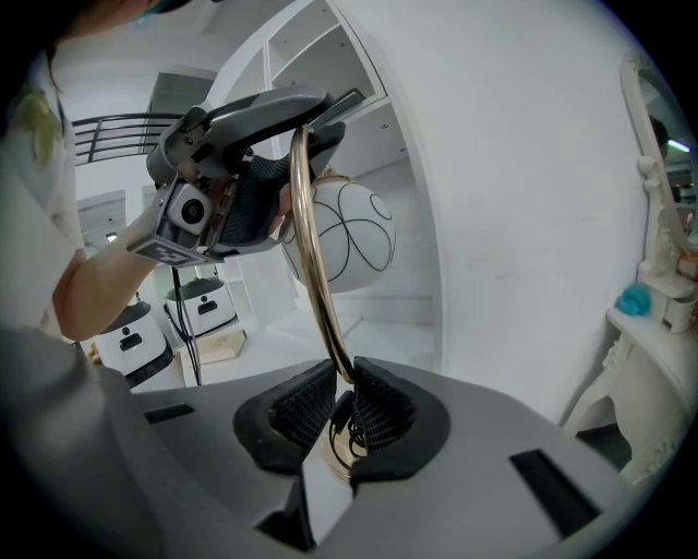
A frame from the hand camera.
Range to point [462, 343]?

Approximately 12.1 in.

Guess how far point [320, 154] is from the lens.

Approximately 3.9 in.

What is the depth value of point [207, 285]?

Approximately 44.5 in.

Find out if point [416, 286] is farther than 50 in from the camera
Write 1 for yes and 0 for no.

0

